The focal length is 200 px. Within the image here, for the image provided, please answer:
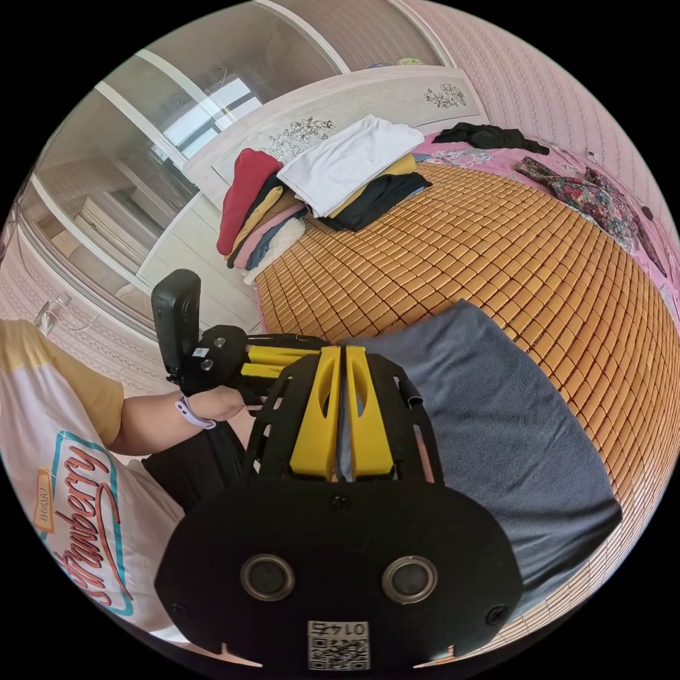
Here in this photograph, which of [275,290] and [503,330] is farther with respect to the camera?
[275,290]

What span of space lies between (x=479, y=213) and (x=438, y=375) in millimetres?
369

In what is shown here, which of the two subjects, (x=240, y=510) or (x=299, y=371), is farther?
(x=299, y=371)

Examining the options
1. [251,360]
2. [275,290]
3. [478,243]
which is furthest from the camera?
[275,290]

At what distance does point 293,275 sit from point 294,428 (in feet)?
1.586

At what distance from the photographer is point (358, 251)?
0.404 metres

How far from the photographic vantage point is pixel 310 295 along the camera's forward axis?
0.414m

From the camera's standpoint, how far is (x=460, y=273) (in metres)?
0.274

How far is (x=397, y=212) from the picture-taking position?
42.2 cm

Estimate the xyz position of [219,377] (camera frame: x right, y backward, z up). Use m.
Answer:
(-0.093, -0.139, -0.024)

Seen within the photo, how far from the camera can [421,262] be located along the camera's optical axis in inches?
12.59

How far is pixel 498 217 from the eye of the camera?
279 mm

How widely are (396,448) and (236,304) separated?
133.4 cm

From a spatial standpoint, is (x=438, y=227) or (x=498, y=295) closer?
(x=498, y=295)

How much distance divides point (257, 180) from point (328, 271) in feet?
1.117

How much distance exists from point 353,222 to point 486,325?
0.381 metres

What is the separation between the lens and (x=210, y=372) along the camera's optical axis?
0.142 m

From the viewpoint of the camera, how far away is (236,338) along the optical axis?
0.538 ft

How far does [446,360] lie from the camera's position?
0.225m

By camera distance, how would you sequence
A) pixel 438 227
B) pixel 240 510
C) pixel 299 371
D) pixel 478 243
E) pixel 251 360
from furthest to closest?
pixel 438 227, pixel 478 243, pixel 251 360, pixel 299 371, pixel 240 510

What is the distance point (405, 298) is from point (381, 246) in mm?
162

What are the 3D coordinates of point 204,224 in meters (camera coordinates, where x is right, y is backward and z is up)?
(-0.670, -0.752, 0.611)

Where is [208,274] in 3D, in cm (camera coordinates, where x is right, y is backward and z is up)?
(-74.0, -95.5, 41.1)
